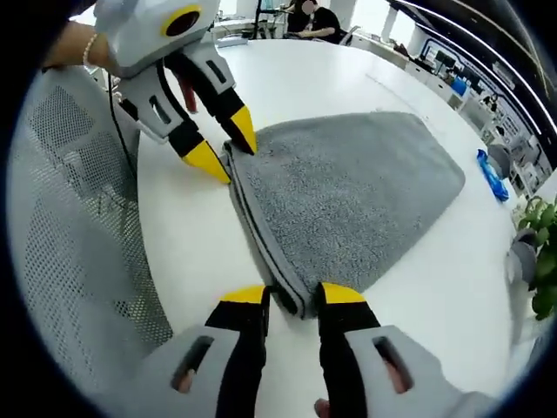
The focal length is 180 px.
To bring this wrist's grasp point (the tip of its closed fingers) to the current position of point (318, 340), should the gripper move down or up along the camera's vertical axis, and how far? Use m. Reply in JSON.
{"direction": "down", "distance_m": 0.043}

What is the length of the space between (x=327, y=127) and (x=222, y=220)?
0.509 ft

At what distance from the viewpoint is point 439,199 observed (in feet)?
0.557

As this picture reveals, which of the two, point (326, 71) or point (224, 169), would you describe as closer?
point (224, 169)

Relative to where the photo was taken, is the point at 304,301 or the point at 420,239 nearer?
the point at 304,301

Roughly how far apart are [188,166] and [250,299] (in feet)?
0.473

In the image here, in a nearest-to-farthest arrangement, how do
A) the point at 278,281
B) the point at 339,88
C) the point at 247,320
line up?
the point at 247,320 < the point at 278,281 < the point at 339,88

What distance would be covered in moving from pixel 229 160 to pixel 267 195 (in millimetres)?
56

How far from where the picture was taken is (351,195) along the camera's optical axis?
6.14 inches

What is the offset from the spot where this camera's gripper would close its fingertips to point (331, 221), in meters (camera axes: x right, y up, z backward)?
(0.022, 0.041, -0.014)

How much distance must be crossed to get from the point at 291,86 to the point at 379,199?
249mm

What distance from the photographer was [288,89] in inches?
10.67

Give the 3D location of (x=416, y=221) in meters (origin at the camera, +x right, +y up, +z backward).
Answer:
(0.127, -0.018, -0.150)

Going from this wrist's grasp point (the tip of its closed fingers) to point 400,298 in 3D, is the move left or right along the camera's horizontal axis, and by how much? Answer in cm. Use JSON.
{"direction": "right", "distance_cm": 8.7}

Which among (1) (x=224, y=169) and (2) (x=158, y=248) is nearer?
(2) (x=158, y=248)

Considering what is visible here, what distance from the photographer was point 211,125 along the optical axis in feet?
0.659

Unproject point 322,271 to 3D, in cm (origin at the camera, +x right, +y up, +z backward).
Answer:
(2.4, -4.7, -12.1)

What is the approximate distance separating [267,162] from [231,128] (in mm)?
48

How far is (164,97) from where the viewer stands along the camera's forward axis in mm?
97

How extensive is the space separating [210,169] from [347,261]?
131 millimetres

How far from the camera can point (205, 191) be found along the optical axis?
15.4 cm

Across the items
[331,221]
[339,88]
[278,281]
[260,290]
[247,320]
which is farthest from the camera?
[339,88]

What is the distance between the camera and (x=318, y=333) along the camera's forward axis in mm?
106

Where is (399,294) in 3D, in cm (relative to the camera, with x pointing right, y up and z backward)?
(9.6, -7.9, -12.5)

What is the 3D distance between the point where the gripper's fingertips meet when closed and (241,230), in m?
0.060

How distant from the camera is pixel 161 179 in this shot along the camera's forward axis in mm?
154

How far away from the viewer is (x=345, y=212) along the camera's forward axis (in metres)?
0.147
